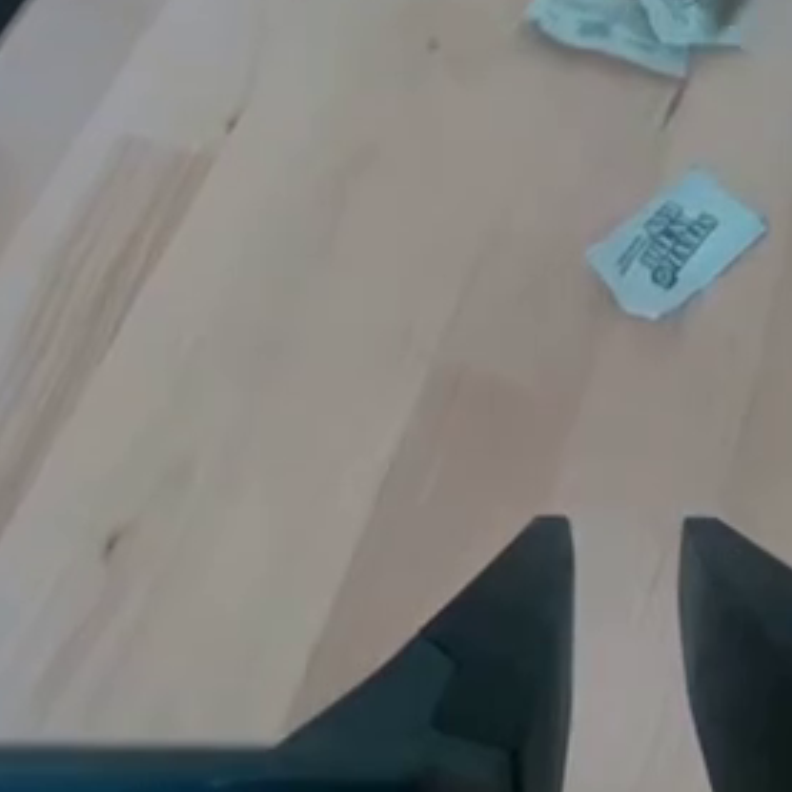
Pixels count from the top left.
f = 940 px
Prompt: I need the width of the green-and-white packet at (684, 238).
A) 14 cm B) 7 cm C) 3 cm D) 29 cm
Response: C

